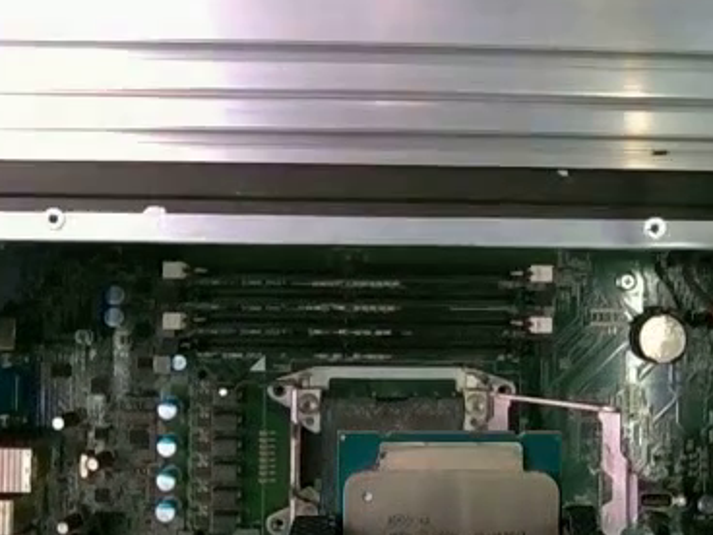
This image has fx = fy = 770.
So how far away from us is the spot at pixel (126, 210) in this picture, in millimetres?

178 millimetres.

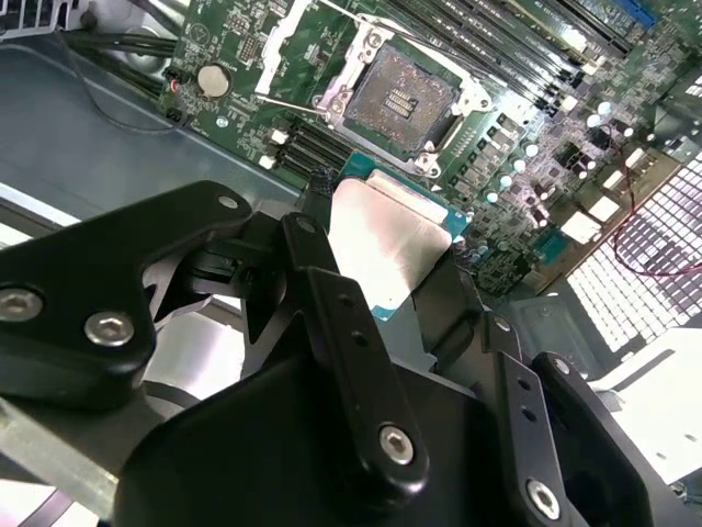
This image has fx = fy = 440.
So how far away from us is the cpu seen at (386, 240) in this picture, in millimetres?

145 millimetres.

